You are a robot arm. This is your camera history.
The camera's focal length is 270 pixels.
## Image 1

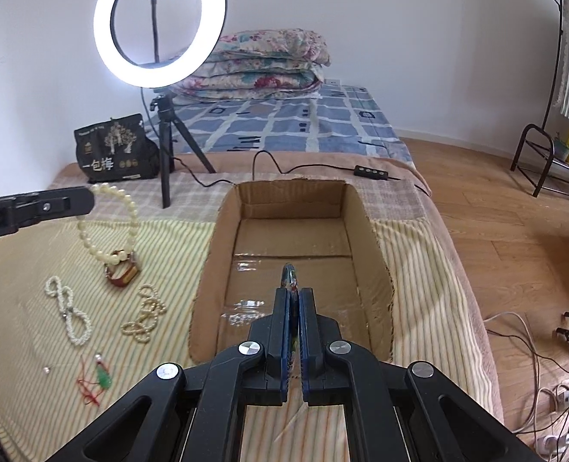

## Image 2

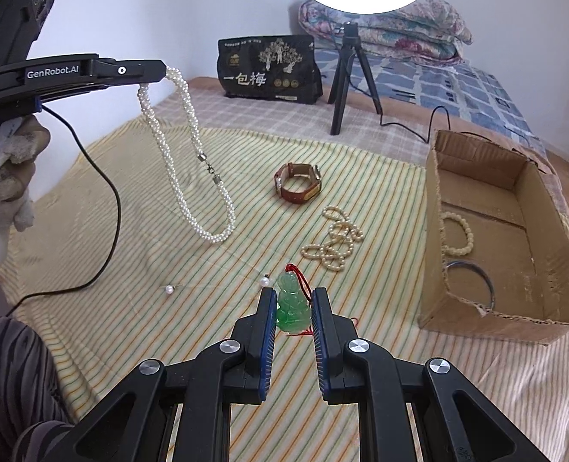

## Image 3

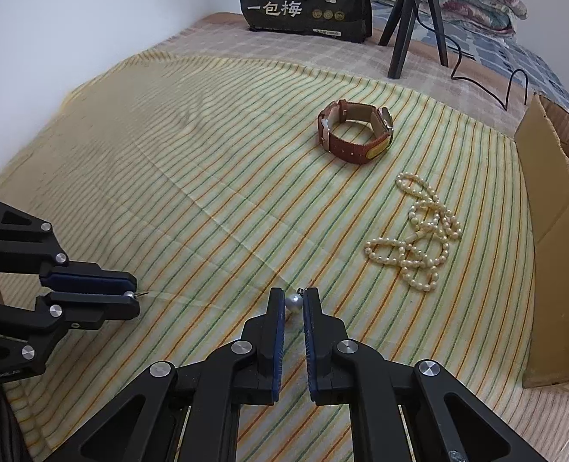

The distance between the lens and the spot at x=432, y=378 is 0.060 meters.
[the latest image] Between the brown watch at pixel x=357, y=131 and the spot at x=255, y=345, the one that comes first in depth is the spot at x=255, y=345.
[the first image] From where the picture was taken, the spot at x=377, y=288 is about 0.248 meters away.
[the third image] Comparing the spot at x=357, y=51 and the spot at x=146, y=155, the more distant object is the spot at x=357, y=51.
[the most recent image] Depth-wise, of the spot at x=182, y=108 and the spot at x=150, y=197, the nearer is the spot at x=150, y=197.
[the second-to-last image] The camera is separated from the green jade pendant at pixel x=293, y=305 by 0.118 meters.
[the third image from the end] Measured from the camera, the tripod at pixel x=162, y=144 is 0.416 meters away.
